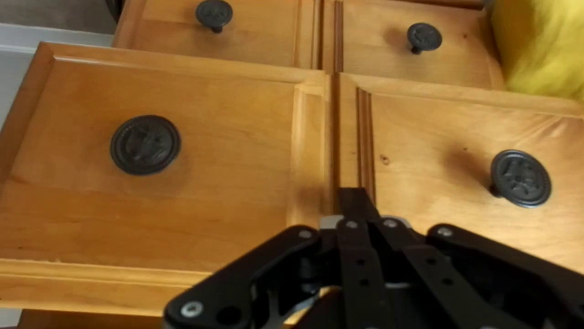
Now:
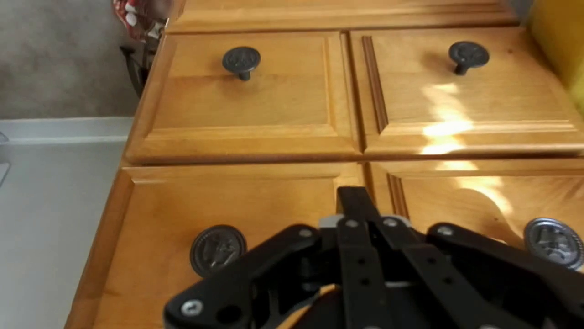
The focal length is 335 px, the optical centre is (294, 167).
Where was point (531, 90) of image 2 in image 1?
[473, 77]
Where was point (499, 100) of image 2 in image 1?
[443, 83]
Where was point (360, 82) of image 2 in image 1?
[324, 48]
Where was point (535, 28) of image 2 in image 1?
[492, 17]
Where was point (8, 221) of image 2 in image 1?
out of view
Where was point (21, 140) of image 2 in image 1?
out of view
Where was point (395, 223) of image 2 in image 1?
on the gripper
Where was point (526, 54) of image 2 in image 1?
[479, 40]
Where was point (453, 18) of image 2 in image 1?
out of view
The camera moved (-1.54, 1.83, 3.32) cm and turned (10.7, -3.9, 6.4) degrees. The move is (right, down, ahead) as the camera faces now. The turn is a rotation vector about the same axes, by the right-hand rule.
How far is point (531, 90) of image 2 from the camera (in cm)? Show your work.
Same point in image 1: (473, 77)
Lens distortion: small
With the camera's turn undone = (473, 77) rotated by (-10.7, 3.9, -6.4) degrees = (488, 119)
Parallax in x = 488 − 531 = -43 px
Pixels from centre = 488 − 294 = 194 px
Depth = (focal length × move right − pixels from centre × move ahead) / parallax = (335 × (-1.54) − 194 × 3.32) / (-43) = (-515.9 − 644.08) / (-43) = -1159.98 / (-43) = 27.0 cm
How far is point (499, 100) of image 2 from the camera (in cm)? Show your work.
Same point in image 1: (443, 83)
Lens distortion: small
With the camera's turn undone = (443, 83) rotated by (-10.7, 3.9, -6.4) degrees = (459, 128)
Parallax in x = 459 − 499 = -40 px
Pixels from centre = 459 − 294 = 165 px
Depth = (focal length × move right − pixels from centre × move ahead) / parallax = (335 × (-1.54) − 165 × 3.32) / (-40) = (-515.9 − 547.8) / (-40) = -1063.7 / (-40) = 26.6 cm
